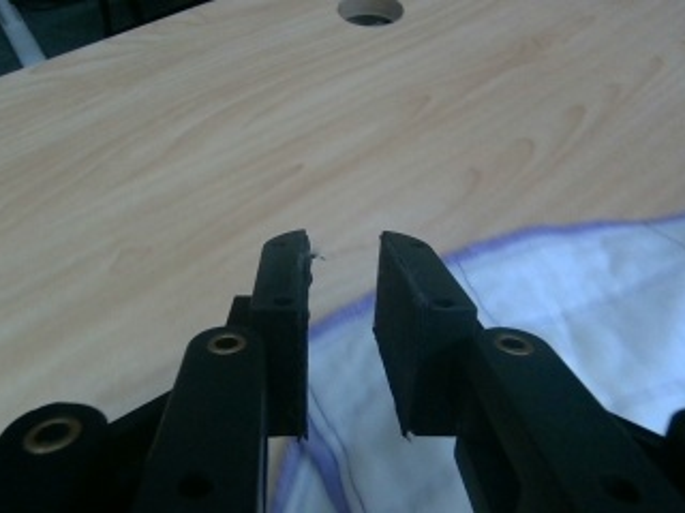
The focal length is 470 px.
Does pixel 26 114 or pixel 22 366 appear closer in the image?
pixel 22 366

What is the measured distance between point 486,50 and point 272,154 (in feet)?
0.572

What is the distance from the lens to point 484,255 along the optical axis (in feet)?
0.718

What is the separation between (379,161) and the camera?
0.260 m

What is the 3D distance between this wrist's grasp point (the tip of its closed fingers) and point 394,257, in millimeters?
25

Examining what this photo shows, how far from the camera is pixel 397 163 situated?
0.260 m

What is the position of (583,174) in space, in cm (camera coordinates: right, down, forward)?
(12.8, -4.4, 26.1)

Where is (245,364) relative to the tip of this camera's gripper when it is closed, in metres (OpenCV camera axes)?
(-0.013, 0.008, -0.048)

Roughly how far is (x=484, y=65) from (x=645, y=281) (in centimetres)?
17.7

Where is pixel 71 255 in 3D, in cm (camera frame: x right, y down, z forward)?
(-13.2, -0.1, 21.4)

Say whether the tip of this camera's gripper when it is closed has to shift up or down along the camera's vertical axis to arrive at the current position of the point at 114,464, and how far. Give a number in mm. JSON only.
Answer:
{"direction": "down", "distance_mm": 20}

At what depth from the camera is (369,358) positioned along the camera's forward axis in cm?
19.3

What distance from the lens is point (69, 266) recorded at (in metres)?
0.210

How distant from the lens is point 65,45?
4.473 ft

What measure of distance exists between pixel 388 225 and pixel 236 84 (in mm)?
146

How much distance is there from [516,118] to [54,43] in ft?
5.222

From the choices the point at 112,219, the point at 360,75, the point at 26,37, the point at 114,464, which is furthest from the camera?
the point at 26,37

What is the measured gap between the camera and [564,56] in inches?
12.82

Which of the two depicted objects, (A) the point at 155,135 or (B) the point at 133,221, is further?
(A) the point at 155,135

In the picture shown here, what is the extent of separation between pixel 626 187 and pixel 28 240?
308 mm

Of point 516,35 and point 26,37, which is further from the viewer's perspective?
point 26,37

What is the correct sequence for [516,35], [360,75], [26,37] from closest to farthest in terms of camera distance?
[360,75] → [516,35] → [26,37]

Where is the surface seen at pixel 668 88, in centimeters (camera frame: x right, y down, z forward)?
(20.3, -10.5, 30.9)

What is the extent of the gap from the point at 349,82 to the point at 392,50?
48 mm

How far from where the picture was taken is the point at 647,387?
187mm

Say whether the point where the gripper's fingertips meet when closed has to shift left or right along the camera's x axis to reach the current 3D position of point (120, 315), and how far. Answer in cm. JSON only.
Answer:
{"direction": "left", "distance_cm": 9.7}

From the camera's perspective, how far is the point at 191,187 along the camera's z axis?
0.797ft
